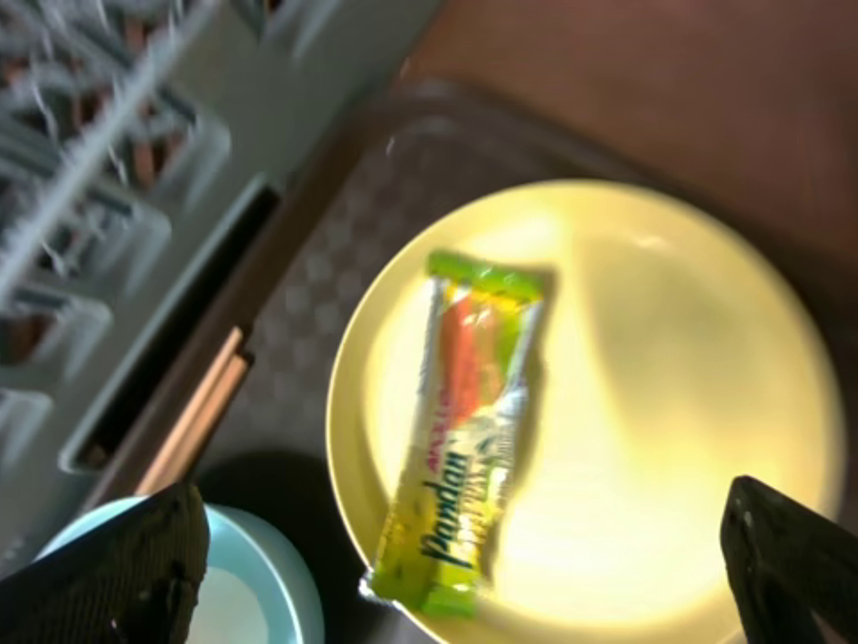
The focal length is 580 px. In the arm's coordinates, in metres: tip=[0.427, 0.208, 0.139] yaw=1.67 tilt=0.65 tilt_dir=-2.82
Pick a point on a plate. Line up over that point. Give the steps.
Plate: pixel (685, 401)
Going straight down, the gripper lands at: (511, 476)
Error right in the picture ≈ 0.068 m
Error up in the picture ≈ 0.029 m
Picture right, in the arm's axes = (cos(yaw), sin(yaw)) = (cos(1.67), sin(1.67)) = (-0.099, 0.995)
Picture up, in the arm's axes = (-sin(yaw), cos(yaw)) = (-0.995, -0.099)
Move = error right × picture right + error up × picture up = 0.068 × (-0.099, 0.995) + 0.029 × (-0.995, -0.099) = (-0.036, 0.065) m
Target = tip + move = (0.427, 0.208) + (-0.036, 0.065) = (0.391, 0.273) m
Length of the move = √((-0.036)² + 0.065²) = 0.074 m
Lined up already (within 0.02 m)? 0.074 ≥ 0.02, so no
